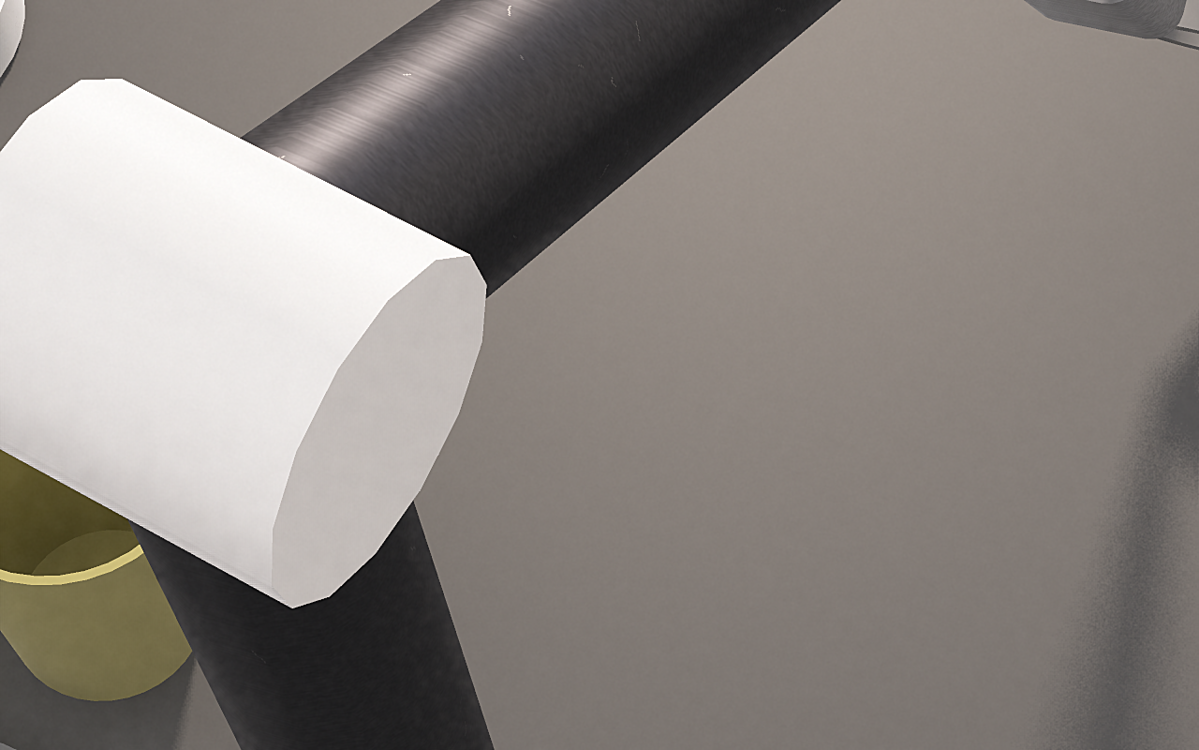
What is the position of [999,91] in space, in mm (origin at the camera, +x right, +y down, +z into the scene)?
(137, -97, 1345)

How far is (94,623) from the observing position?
117.7 centimetres

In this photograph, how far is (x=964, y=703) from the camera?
4.035 feet

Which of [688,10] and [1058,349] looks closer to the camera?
[688,10]

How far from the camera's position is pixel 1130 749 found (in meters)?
1.22

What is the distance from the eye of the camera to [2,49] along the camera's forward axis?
1353 mm

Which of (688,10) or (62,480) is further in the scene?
(688,10)

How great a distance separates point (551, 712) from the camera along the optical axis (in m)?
1.23

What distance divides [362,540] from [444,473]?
62.5 cm

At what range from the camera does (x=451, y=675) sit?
77.1 centimetres

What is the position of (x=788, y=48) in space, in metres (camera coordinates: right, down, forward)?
(0.065, -0.113, 1.358)

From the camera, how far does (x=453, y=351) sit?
0.65 m

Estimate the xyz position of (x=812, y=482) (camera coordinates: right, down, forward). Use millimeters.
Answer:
(69, 35, 1272)

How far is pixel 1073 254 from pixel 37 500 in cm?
35.2

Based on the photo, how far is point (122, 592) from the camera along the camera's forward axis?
116.3 cm

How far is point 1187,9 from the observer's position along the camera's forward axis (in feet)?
3.99

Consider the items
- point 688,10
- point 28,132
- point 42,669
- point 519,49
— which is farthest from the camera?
point 42,669

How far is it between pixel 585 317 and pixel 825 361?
0.267 ft

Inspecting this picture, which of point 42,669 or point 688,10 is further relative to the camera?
point 42,669

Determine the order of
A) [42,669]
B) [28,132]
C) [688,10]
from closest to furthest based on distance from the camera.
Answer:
[28,132]
[688,10]
[42,669]

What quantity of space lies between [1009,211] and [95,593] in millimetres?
352

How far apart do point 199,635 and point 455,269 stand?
0.378 feet
